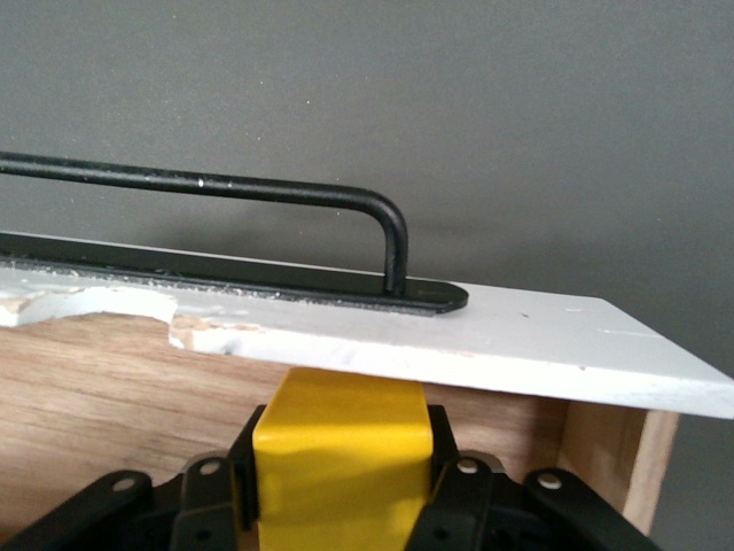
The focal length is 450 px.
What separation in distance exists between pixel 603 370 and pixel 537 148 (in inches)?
7.83

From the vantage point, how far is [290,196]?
0.450 feet

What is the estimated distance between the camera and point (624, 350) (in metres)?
0.12

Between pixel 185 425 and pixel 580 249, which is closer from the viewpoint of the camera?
pixel 185 425

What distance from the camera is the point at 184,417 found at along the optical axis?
18.8 cm

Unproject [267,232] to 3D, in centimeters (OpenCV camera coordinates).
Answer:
(-6.8, -3.0, 29.4)

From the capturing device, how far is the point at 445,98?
0.27m

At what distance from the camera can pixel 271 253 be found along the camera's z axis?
297 mm

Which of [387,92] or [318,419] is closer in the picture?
[318,419]

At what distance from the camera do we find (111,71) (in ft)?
0.91

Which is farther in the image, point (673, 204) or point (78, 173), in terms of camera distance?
point (673, 204)

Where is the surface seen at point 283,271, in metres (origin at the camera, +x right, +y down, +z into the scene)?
(-0.029, -0.002, 0.152)

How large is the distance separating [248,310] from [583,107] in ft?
0.80

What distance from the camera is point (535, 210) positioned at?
0.28 meters

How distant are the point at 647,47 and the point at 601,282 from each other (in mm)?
142

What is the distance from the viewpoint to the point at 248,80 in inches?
10.75

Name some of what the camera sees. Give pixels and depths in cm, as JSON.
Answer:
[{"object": "yellow block", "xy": [342, 454], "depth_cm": 12.0}]

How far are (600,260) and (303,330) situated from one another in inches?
9.42
